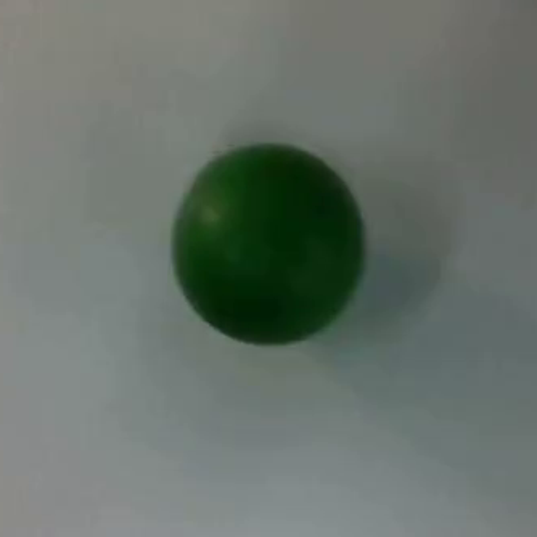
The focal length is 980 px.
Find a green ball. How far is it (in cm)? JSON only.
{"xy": [270, 235], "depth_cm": 20.1}
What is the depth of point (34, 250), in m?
0.241
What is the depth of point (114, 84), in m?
0.240
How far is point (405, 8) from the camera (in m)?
0.238
